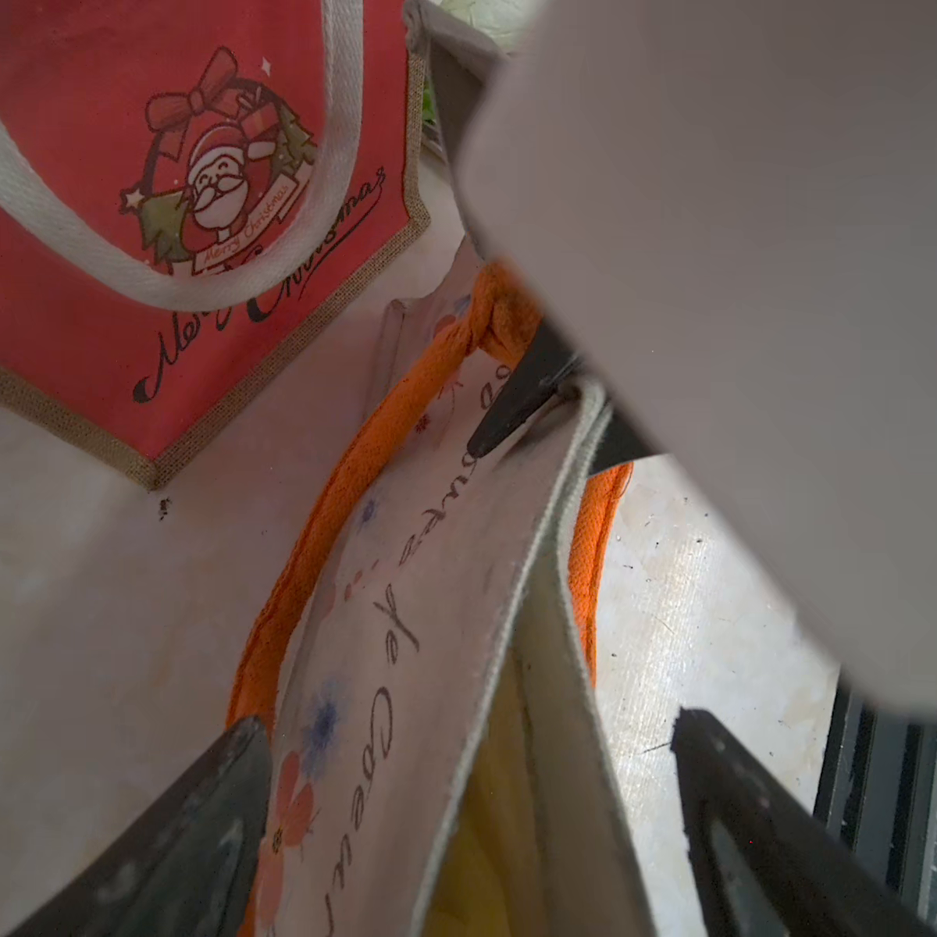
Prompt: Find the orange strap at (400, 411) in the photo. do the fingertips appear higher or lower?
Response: In the photo, the fingertips appear lower than the orange strap at (400, 411).

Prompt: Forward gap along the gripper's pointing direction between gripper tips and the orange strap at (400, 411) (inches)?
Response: Close to 4.0 inches.

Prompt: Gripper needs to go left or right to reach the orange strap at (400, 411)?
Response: Hmm, left.

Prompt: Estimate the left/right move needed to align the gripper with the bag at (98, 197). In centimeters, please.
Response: About 13.8 centimeters to the left, I think.

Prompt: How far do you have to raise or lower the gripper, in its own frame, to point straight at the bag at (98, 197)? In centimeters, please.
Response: Move 7.8 centimeters up.

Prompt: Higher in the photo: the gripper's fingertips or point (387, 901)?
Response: In the photo, the gripper's fingertips appear higher than point (387, 901).

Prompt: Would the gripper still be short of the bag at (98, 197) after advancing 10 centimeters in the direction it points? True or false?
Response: True

